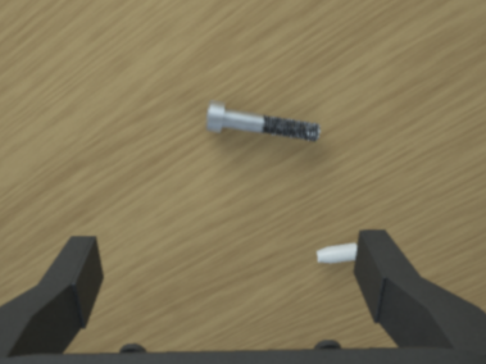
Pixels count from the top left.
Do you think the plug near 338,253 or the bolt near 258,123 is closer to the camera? The bolt.
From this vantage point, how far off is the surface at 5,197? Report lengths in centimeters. 24.8 centimeters.
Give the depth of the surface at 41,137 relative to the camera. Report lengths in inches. 9.1 inches.
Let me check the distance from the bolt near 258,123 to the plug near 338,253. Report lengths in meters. 0.095 meters.
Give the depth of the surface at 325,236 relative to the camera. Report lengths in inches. 10.5 inches.
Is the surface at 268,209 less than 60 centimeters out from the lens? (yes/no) Yes.
